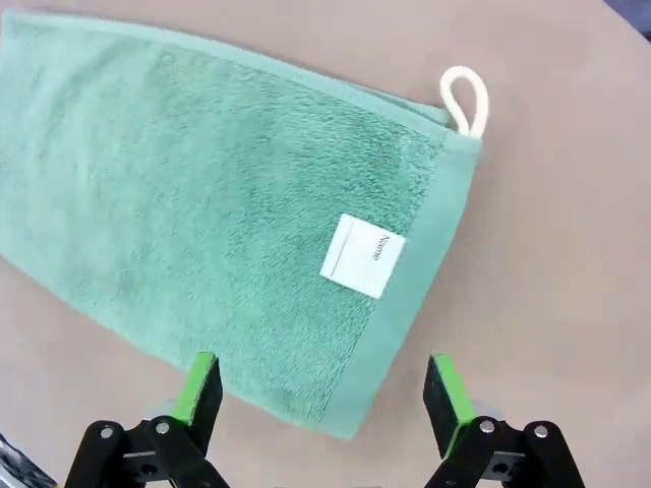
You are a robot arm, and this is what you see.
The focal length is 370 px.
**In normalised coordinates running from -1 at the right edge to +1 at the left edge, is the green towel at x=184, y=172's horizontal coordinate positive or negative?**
Positive.

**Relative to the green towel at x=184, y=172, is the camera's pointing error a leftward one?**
No.

